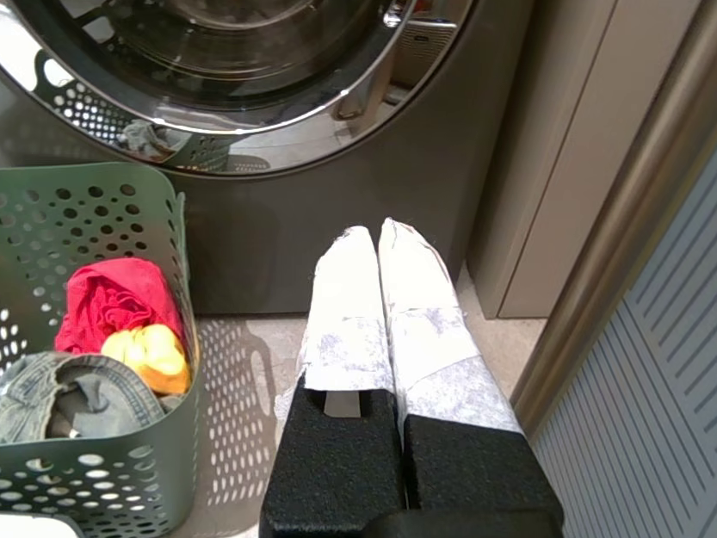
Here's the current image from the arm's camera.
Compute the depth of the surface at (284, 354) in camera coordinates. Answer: ~84.2 cm
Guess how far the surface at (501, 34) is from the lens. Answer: ~59.4 cm
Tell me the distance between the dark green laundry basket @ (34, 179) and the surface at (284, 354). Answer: ~41.4 cm
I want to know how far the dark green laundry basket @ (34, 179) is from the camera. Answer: ~63.1 cm
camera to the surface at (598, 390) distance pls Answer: ~42.9 cm
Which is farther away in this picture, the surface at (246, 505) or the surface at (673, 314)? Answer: the surface at (246, 505)
